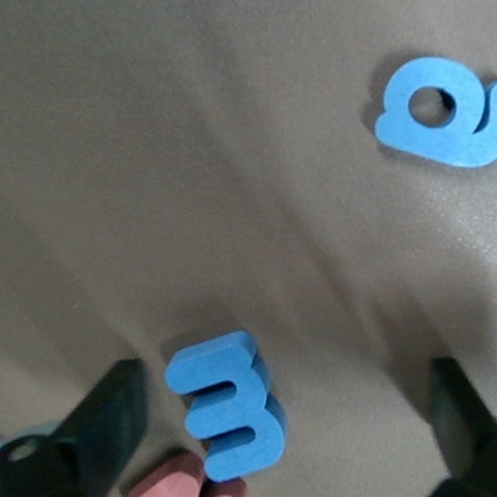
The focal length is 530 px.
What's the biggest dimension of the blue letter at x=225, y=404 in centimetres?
Around 3.8 centimeters
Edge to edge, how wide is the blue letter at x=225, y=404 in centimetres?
Around 2.5 centimeters
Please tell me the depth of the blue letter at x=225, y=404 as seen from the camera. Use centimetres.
Around 13.8 centimeters
